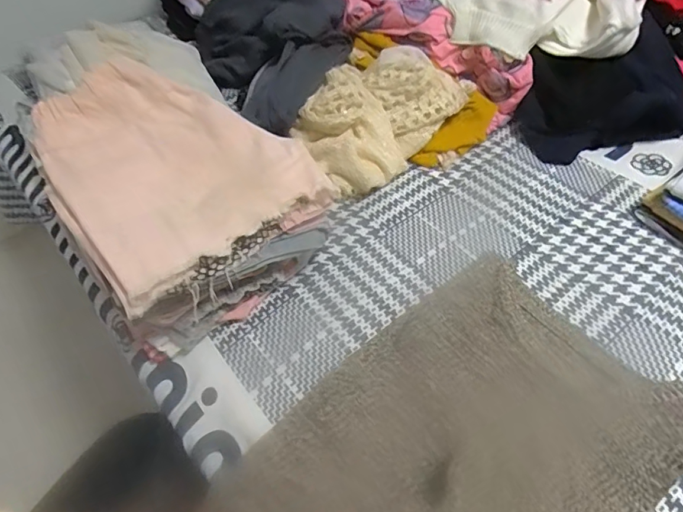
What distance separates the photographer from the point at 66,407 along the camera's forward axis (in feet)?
4.94

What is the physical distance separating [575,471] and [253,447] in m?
0.33

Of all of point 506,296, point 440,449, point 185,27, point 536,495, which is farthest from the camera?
point 185,27

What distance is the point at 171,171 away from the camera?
2.045 feet

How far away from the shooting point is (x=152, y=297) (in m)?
0.50

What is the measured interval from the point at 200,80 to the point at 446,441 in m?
0.73

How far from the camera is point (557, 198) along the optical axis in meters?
0.71

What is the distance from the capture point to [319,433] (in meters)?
0.51

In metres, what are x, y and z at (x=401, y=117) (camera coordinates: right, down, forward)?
(0.096, -0.219, 0.742)

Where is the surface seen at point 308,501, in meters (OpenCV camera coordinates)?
(-0.032, 0.244, 0.471)

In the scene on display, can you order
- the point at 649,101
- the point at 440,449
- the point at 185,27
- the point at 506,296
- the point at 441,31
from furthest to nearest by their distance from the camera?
the point at 185,27 > the point at 441,31 > the point at 649,101 > the point at 506,296 > the point at 440,449

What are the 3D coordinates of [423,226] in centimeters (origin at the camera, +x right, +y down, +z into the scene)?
(12.1, -4.4, 68.8)

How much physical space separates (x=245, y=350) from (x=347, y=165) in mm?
303

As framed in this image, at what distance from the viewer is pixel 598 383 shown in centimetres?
51.4

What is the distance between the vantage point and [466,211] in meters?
0.70

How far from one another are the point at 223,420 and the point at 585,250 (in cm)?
52.6

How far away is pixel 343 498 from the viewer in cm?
46.7

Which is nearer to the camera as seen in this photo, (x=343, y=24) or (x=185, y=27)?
(x=343, y=24)

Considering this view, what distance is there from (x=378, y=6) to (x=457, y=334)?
622 mm

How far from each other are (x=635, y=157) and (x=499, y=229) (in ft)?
0.94

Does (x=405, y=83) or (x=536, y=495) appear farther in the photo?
(x=405, y=83)

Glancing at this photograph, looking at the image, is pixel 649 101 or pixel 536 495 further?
pixel 649 101

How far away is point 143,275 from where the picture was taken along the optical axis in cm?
51.1
